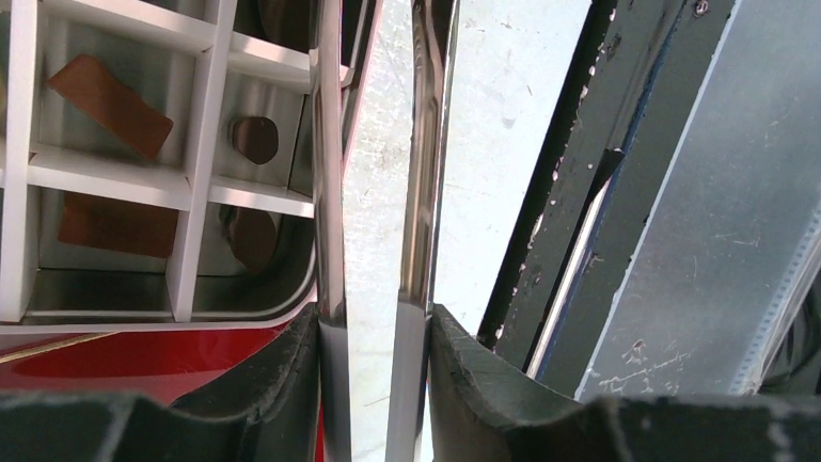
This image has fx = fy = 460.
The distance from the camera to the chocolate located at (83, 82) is 14 centimeters.
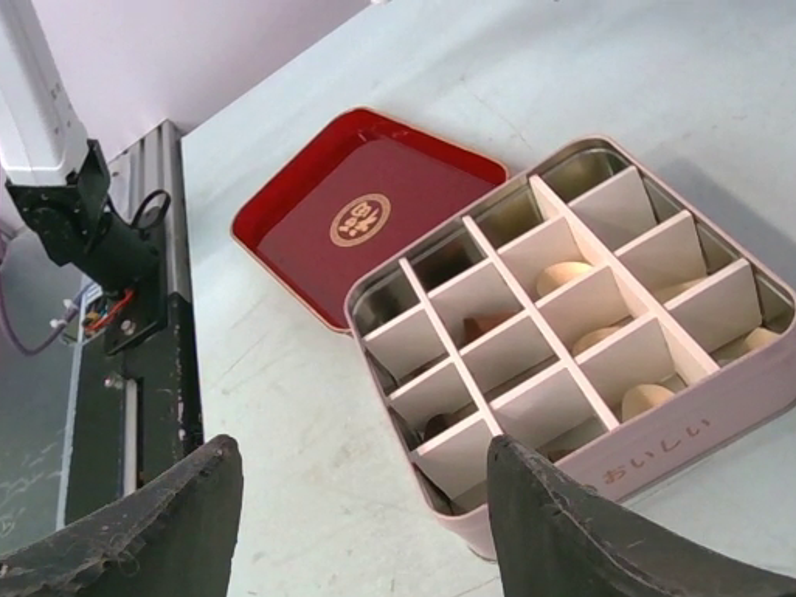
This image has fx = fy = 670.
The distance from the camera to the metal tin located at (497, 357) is 35 centimeters.
